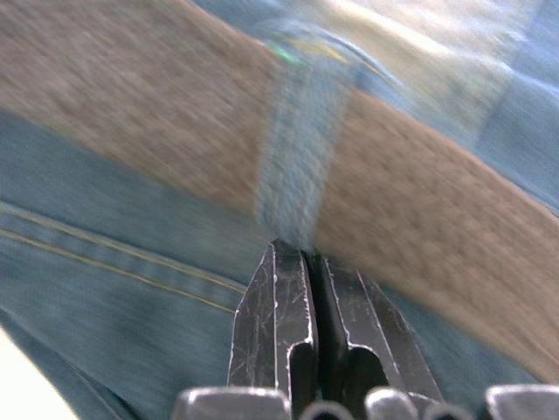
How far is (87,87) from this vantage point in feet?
0.296

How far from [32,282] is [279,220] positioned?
0.261 ft

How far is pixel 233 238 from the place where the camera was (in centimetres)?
10.2

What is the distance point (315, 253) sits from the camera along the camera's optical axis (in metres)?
0.079

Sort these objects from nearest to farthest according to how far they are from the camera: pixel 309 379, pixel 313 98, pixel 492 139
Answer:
pixel 309 379 < pixel 313 98 < pixel 492 139

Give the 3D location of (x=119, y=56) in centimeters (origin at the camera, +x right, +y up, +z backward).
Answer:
(-4.2, 4.0, -8.9)

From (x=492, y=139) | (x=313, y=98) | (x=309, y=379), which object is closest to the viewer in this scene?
(x=309, y=379)

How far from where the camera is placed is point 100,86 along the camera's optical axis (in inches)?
3.53

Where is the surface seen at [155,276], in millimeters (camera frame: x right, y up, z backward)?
(-39, -21, -107)

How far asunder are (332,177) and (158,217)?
56 mm

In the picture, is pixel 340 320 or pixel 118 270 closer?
pixel 340 320

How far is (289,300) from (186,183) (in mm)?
48

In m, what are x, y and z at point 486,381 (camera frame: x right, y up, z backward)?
(0.056, -0.046, -0.091)

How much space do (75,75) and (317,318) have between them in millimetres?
87

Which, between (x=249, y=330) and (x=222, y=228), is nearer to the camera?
(x=249, y=330)

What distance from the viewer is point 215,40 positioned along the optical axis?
91 millimetres

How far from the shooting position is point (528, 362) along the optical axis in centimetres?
8.9

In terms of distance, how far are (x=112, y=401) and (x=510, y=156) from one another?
16.4 centimetres

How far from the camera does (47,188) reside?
106 mm

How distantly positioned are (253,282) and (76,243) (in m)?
0.068

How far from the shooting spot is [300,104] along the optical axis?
0.084 m

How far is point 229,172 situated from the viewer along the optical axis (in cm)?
8.9
